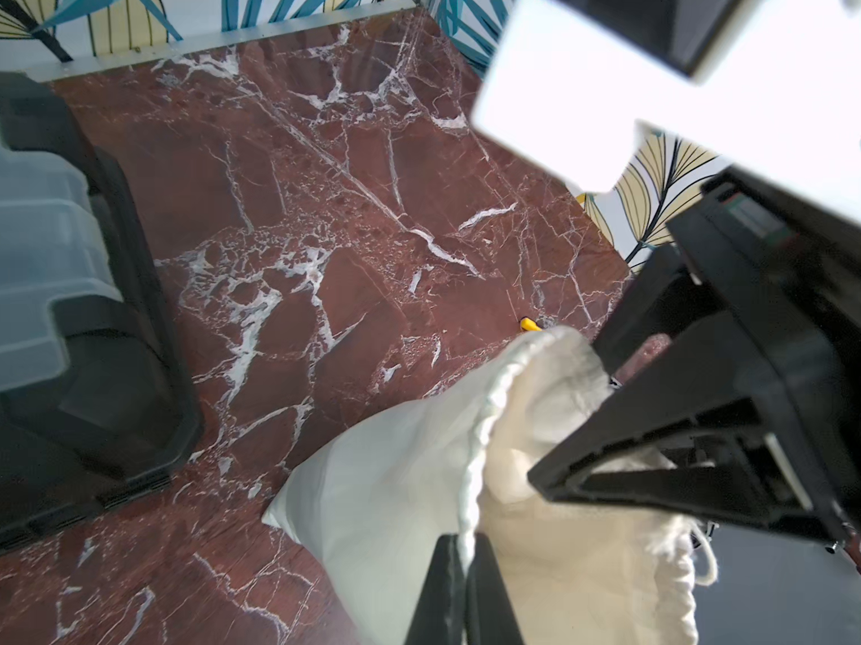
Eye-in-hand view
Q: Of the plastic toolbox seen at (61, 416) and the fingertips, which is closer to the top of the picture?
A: the plastic toolbox seen at (61, 416)
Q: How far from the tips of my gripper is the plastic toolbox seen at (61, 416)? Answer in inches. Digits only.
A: 7
